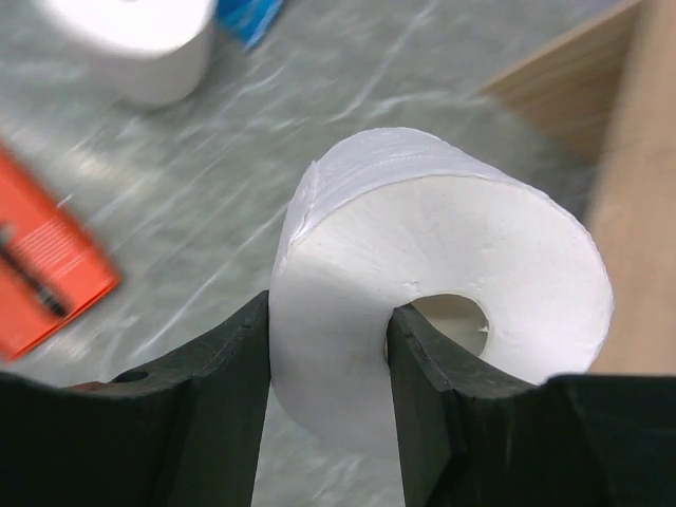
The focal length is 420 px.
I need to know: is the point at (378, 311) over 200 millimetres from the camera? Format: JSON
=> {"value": false}
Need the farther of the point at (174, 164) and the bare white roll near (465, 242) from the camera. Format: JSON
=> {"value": "point at (174, 164)"}
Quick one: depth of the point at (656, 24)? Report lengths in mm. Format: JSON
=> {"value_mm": 293}
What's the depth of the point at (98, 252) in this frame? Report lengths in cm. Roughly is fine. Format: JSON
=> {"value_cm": 34}
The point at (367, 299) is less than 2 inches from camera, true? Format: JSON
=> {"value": false}
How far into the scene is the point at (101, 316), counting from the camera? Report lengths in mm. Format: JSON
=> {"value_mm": 350}
